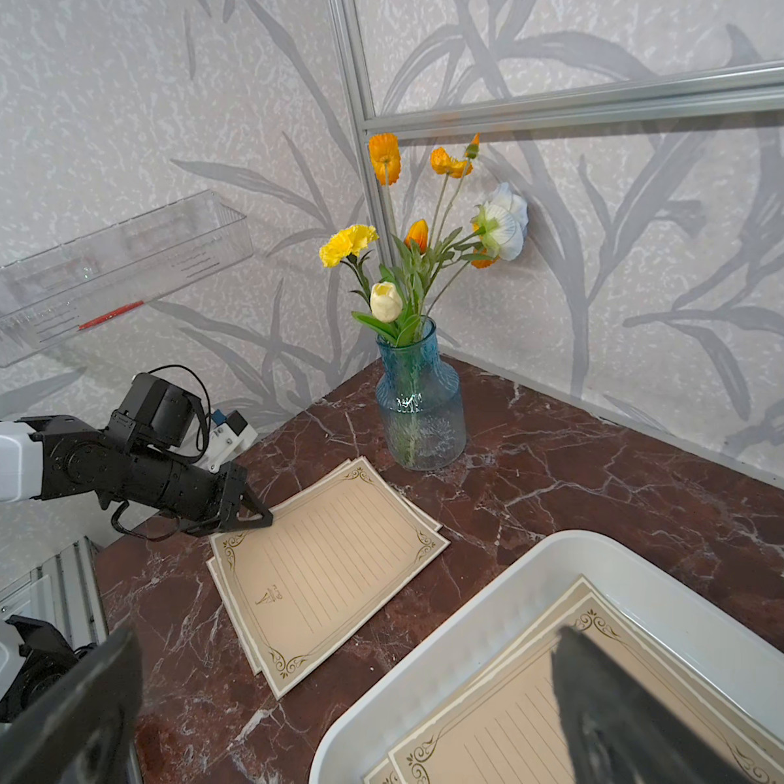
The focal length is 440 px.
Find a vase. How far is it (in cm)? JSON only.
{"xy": [417, 390], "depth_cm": 60.2}
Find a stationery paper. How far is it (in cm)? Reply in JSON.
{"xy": [313, 573], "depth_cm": 57.7}
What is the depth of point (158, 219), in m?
0.656
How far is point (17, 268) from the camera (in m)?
0.576
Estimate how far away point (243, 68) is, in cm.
65.8
